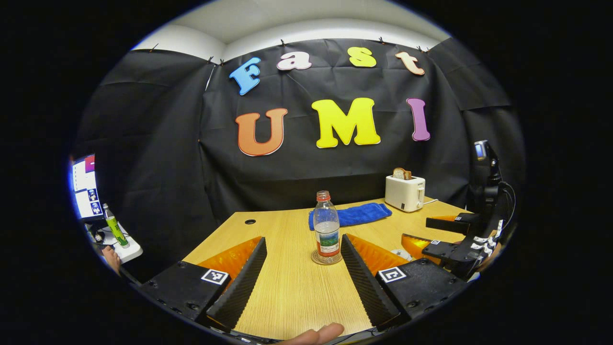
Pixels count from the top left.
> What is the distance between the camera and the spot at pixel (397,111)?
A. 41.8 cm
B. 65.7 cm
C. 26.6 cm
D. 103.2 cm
B.
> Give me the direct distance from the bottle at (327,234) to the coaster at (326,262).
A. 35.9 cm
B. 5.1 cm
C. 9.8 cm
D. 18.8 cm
C.
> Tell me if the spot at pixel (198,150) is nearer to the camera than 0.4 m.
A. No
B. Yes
A.
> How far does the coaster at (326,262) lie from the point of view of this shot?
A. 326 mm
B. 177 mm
A.
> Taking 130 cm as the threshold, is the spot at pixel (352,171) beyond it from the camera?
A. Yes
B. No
B.
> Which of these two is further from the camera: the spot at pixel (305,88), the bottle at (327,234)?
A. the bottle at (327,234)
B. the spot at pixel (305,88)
B.
